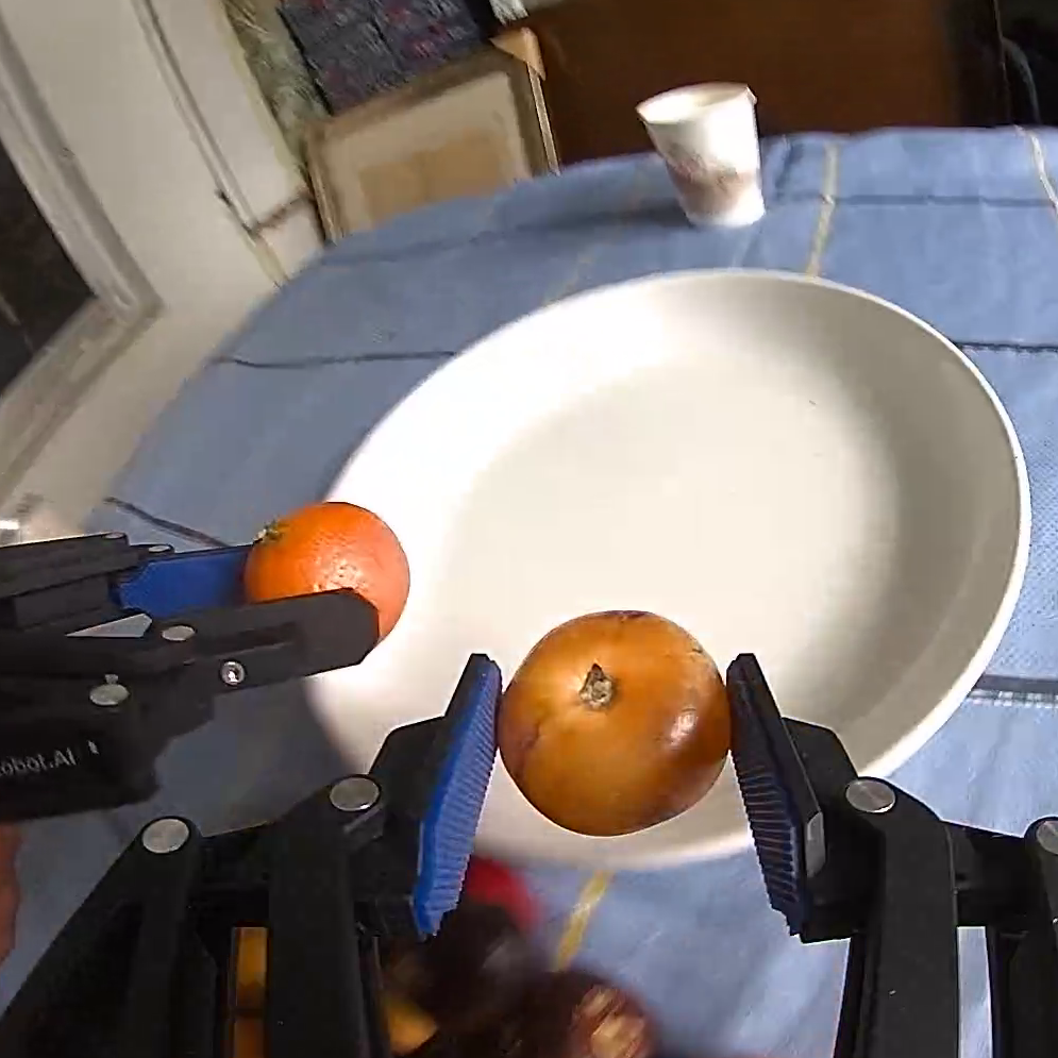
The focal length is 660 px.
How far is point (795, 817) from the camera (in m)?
0.076
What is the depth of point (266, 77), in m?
1.182
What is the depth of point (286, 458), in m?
0.366
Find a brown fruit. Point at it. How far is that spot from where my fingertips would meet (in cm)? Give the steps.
Where the fingertips would meet: pixel (621, 687), depth ≈ 12.9 cm
Brown fruit: pixel (614, 719), depth ≈ 11.0 cm
Ahead = object depth − fingertip depth = 11.0 − 12.9 = -1.9 cm
Right of the fingertips ≈ -0.1 cm
Down from the fingertips ≈ 0.0 cm
Total distance = √(ahead² + right² + down²) = √((-1.9)² + (-0.1)² + 0.0²) = 1.9 cm
